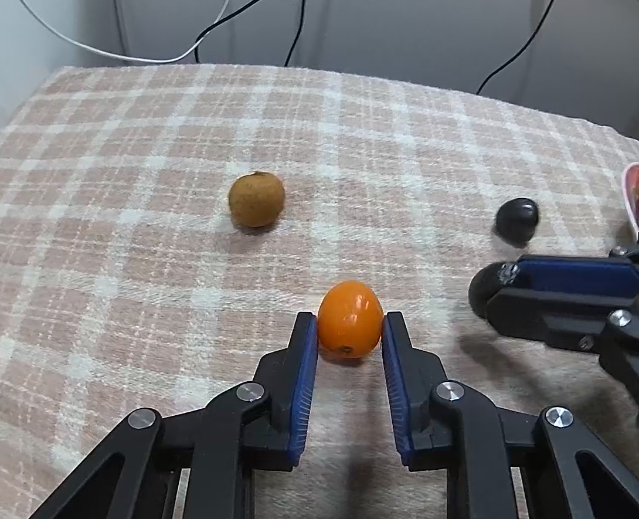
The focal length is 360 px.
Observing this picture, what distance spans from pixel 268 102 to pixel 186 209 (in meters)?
0.099

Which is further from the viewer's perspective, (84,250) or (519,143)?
(519,143)

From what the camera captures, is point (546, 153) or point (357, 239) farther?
point (546, 153)

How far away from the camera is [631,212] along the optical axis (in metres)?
0.153

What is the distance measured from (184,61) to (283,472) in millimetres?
455

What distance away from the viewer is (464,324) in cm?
14.7

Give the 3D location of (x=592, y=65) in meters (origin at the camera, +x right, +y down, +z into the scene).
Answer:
(0.383, -0.268, 0.345)

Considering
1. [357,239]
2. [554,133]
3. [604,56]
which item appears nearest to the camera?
[357,239]

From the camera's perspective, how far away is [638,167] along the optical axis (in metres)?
0.187

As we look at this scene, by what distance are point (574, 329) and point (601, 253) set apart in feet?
0.453

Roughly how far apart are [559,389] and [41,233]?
26.3cm

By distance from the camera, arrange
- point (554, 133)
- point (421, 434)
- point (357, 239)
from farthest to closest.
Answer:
point (554, 133), point (357, 239), point (421, 434)

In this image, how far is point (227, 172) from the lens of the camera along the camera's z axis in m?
0.182

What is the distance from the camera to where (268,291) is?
0.148 meters

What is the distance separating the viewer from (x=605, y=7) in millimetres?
266

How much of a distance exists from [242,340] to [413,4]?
392mm

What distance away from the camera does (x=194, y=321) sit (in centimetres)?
13.6

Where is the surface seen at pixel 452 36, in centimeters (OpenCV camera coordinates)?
(15.6, -26.7, 35.1)

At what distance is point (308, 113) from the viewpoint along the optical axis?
213 mm

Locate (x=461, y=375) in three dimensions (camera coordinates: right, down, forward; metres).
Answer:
(0.057, 0.048, 0.134)

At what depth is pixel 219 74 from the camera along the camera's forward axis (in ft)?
0.770

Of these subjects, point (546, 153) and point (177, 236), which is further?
point (546, 153)

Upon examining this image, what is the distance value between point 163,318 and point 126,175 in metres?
0.089
